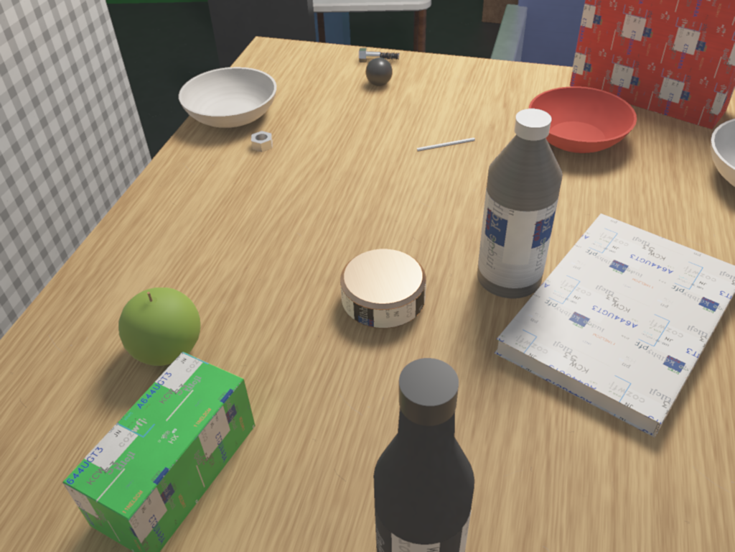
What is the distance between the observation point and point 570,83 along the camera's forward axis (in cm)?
100.9

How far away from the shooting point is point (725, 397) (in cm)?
61.7

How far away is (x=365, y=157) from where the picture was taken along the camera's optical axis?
35.42 inches

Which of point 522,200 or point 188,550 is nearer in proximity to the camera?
point 188,550

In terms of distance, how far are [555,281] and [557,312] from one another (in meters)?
0.04

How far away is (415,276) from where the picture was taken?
27.09 inches

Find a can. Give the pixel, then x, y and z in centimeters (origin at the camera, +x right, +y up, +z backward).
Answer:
(383, 288), at (1.6, -1.2, -67.7)

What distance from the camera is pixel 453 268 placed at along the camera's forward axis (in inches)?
29.35

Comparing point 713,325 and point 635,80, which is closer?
point 713,325

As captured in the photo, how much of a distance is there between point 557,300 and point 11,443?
1.673ft

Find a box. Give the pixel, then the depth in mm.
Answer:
(163, 454), 514 mm

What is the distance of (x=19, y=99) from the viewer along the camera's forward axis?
104.5 cm

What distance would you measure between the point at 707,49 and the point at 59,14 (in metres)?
0.94

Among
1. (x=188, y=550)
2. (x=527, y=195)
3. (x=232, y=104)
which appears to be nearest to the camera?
(x=188, y=550)

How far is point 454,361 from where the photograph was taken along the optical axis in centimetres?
65.4

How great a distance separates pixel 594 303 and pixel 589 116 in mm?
362

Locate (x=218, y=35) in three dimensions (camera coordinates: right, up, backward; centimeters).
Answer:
(-50.8, 81.9, -239.0)

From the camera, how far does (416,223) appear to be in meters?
0.80

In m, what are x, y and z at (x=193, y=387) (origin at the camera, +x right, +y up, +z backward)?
(-0.138, -0.088, -0.557)
